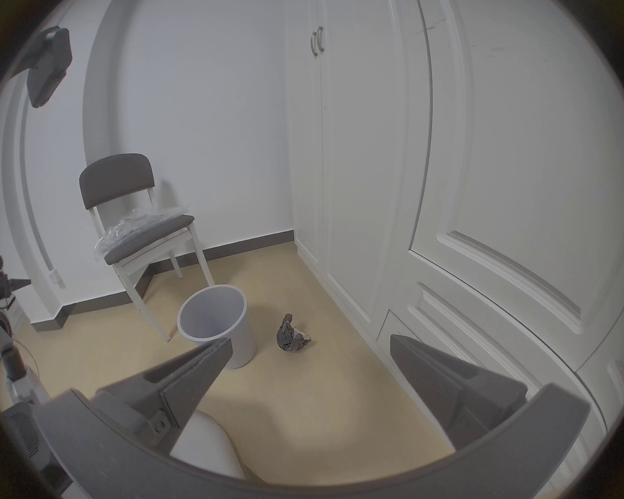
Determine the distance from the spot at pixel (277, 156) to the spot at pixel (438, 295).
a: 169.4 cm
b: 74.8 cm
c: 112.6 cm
c: 112.6 cm
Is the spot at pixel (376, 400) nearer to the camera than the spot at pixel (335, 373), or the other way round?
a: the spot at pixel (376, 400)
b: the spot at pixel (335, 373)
a: the spot at pixel (376, 400)
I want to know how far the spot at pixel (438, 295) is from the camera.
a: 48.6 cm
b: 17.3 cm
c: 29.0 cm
c: 29.0 cm
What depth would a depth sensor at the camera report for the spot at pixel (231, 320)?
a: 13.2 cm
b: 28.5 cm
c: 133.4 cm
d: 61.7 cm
d: 61.7 cm
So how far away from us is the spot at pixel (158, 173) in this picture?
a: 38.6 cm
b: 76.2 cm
b: 76.2 cm
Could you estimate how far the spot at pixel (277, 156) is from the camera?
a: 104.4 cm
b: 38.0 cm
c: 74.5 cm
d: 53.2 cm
a: 104.4 cm
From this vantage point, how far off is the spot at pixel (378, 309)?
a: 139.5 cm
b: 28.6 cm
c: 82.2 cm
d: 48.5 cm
d: 48.5 cm
